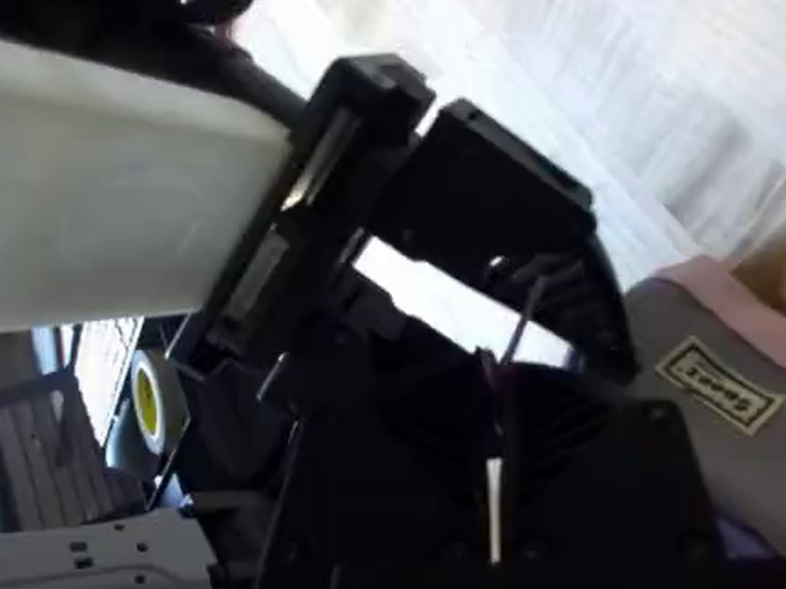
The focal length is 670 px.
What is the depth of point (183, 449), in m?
0.670
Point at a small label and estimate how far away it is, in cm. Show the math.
Position in the image: (692, 367)
Edges: (672, 351), (770, 418)
Size in the image = √((770 - 672)² + (418 - 351)²) = 119 px
Actual size ≈ 3.8 cm
Distance from the camera = focal length × actual size / size in the image = 670 × 3.8 / 119 = 21.4 cm
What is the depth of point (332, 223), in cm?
17.3
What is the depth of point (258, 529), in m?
0.403
